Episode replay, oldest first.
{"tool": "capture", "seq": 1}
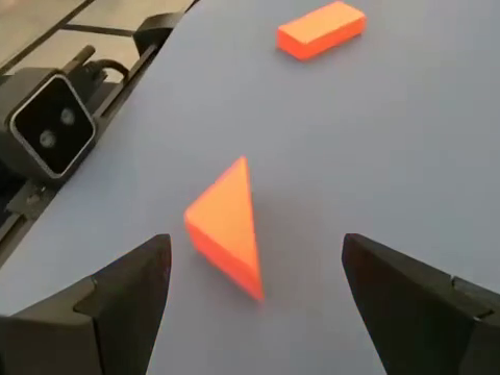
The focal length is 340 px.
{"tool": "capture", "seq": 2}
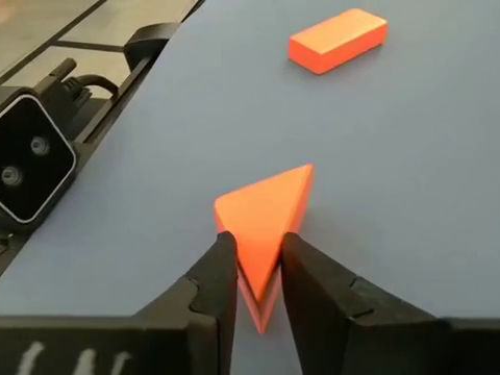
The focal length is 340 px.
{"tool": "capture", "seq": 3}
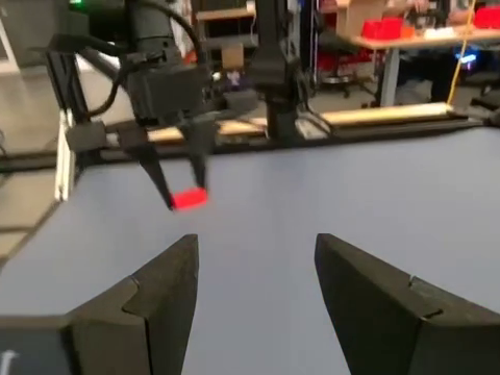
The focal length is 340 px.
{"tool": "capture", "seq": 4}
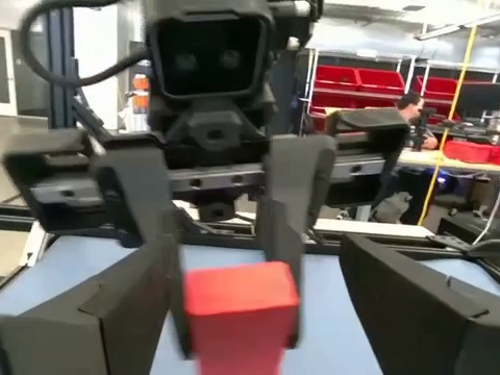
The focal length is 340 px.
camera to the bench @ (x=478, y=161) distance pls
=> 240.5 cm
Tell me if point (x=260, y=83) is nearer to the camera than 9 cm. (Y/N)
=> N
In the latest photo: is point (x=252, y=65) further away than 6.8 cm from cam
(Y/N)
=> Y
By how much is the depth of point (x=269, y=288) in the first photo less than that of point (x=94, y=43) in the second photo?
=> 155.5 cm
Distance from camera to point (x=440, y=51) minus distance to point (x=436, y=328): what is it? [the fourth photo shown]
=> 415.4 cm
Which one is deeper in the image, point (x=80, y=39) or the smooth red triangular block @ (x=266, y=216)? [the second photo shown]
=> point (x=80, y=39)
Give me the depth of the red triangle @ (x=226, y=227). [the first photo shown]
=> 13.5 cm
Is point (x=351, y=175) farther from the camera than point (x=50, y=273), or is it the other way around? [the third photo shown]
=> point (x=351, y=175)
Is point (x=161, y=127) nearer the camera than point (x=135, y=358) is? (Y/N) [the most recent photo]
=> N
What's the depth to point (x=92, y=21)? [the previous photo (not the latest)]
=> 26.5 cm
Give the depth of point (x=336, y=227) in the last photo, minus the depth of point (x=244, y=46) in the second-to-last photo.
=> -302.1 cm
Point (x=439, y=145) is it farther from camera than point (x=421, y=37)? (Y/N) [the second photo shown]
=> N
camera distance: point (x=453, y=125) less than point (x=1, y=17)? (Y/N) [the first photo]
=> Y
